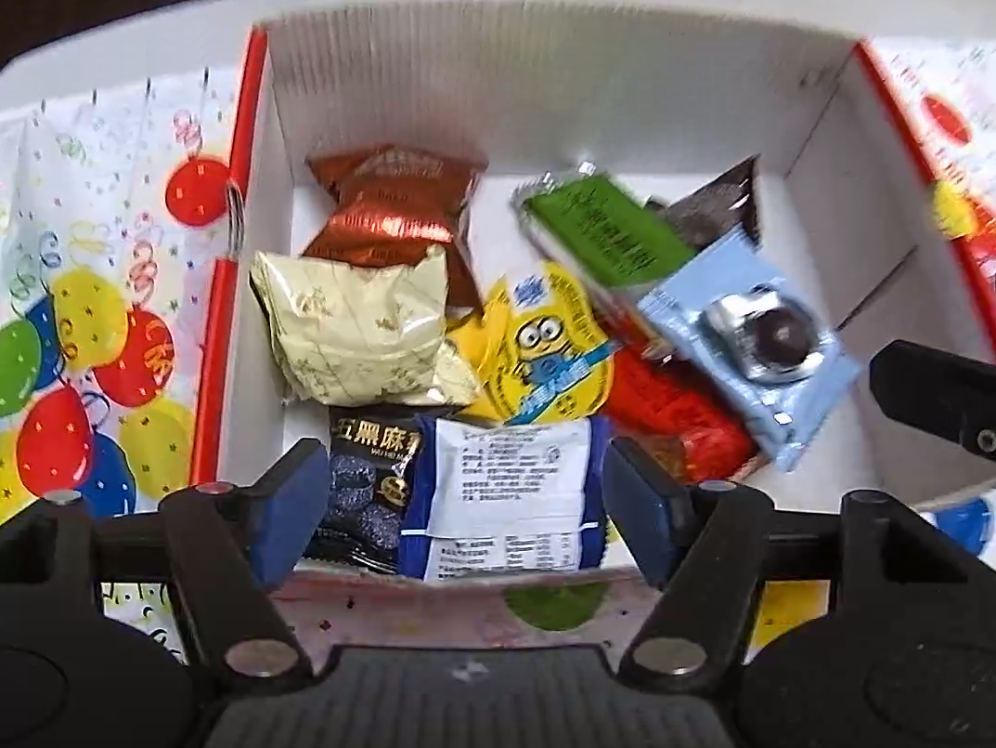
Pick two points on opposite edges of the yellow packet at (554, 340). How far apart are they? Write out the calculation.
Physical size ≈ 5.9 cm
Edge pixels: (463, 355), (605, 333)
Size in pixels = √((605 - 463)² + (355 - 333)²) = 144 px
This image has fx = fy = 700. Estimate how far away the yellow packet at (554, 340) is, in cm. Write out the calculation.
Depth = focal length × physical size / size in pixels = 700 × 5.9 / 144 = 28.7 cm
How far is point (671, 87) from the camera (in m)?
0.313
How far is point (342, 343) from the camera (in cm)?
24.0
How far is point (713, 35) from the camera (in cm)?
28.7
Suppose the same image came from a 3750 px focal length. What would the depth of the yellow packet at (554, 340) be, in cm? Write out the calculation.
Depth = focal length × physical size / size in pixels = 3750 × 5.9 / 144 = 153.6 cm
